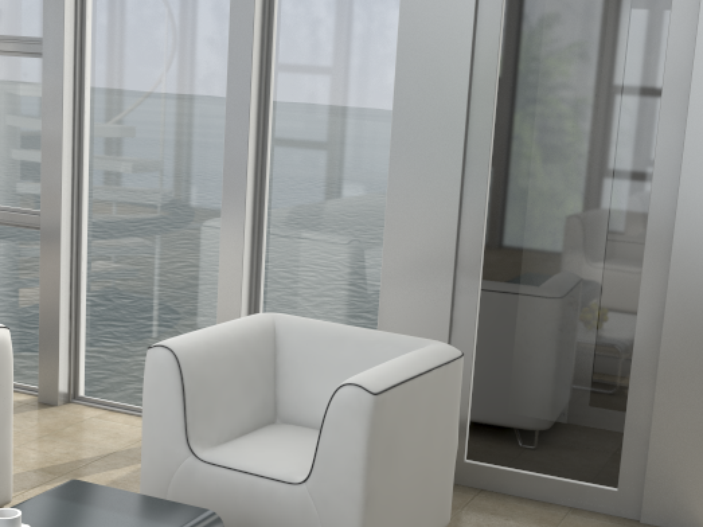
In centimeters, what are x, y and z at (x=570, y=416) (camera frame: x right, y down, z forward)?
(83, 58, 446)

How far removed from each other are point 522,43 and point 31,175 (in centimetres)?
237

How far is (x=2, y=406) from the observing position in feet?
12.6

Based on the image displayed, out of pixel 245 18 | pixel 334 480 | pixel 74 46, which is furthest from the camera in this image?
pixel 74 46

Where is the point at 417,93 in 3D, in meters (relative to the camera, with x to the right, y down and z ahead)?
(0.25, -0.64, 4.53)

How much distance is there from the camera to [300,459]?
366 cm

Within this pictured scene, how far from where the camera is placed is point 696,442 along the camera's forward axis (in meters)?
4.25

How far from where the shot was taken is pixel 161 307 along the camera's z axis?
524cm

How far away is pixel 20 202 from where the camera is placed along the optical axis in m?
5.49

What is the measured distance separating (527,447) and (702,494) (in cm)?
67

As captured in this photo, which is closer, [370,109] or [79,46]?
[370,109]

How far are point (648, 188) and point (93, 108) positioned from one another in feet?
8.03

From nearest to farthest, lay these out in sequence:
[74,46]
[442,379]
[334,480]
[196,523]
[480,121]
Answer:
[196,523]
[334,480]
[442,379]
[480,121]
[74,46]

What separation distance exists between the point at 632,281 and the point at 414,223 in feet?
2.80

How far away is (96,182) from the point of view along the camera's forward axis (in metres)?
5.31

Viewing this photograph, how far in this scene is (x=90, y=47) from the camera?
5.24m

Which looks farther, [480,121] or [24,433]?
[24,433]

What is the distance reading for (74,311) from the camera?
541cm

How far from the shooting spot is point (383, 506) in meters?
3.49

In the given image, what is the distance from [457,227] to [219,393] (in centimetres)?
123

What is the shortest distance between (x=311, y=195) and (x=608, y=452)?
1565mm

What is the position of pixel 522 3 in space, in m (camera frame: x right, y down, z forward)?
(0.62, -0.94, 4.36)

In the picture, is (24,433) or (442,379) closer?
(442,379)
